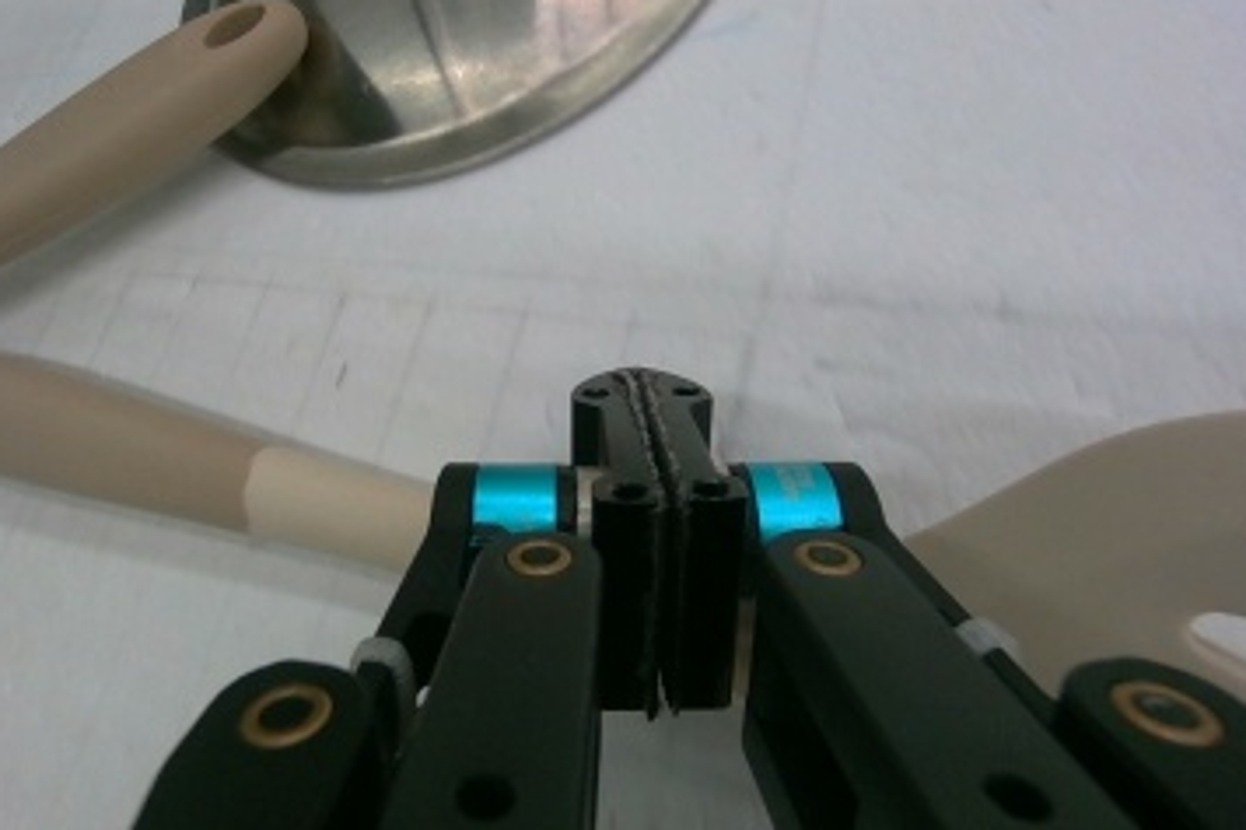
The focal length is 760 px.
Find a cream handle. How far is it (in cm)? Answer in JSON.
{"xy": [183, 89], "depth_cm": 15.0}
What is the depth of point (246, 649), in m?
0.127
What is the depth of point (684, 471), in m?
0.077
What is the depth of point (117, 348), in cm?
16.3
